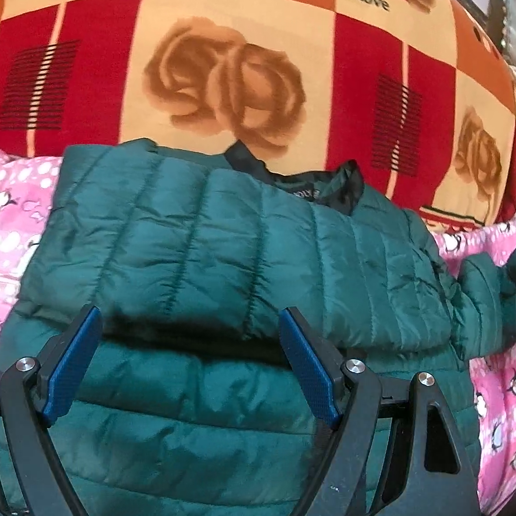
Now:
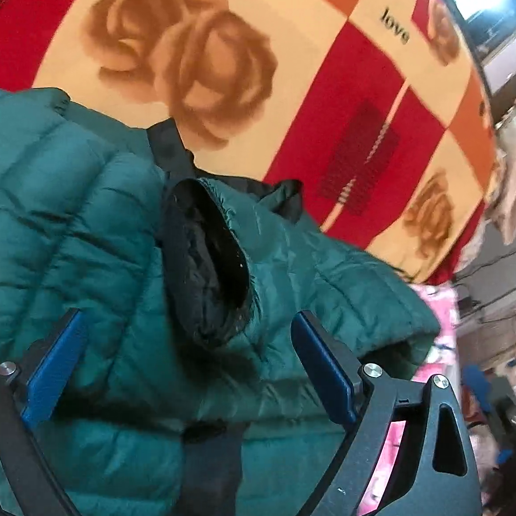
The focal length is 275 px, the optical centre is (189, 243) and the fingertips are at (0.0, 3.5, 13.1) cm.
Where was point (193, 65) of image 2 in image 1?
[239, 95]
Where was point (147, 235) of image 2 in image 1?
[253, 214]
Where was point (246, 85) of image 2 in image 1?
[284, 97]
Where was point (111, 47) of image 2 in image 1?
[172, 98]
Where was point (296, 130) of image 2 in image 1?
[335, 120]
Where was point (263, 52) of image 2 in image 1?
[286, 66]
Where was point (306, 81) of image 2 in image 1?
[327, 77]
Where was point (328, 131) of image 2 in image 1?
[361, 111]
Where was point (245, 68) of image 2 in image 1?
[278, 84]
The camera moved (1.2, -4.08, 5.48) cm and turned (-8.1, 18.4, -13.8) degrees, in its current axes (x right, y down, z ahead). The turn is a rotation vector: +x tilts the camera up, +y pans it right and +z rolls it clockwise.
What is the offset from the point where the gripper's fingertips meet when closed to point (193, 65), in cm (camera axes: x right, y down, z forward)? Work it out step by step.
Match in image 1: (239, 95)
Lens distortion: too large to triangulate
Estimated depth: about 22.2 cm
Right of the camera: about 0.3 cm
Down from the camera: about -16.9 cm
From the fingertips = (right, down, depth) - fingertips = (0.3, -16.9, 22.2) - (0.0, 3.5, 13.1) = (0.3, -20.4, 9.1) cm
Would closing now pinch that exact spot? no
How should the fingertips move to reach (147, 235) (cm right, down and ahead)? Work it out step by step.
Match in image 1: (253, 214)
Lens distortion: small
With the camera's turn undone = (253, 214) rotated by (8.1, -18.4, 13.8) degrees = (174, 181)
Shift in y = 181 - 235 = -54 px
Pixels from centre = 181 - 243 = -62 px
Depth = (focal length * move down - pixels from centre * move ahead) / shift = (275 * (-4.08) - (-62) * 5.48) / (-54) = (-1122 - (-339.76)) / (-54) = -782.24 / (-54) = 14.5 cm
Right of the camera = (x - centre x) * depth / focal length = (147 - 189) * 14.5 / 275 = -2.2 cm
Down from the camera = (y - centre y) * depth / focal length = (235 - 243) * 14.5 / 275 = -0.4 cm
From the fingertips = (right, down, depth) - fingertips = (-2.2, -0.4, 14.5) - (0.0, 3.5, 13.1) = (-2.2, -3.9, 1.4) cm
Would closing now pinch that exact spot? no
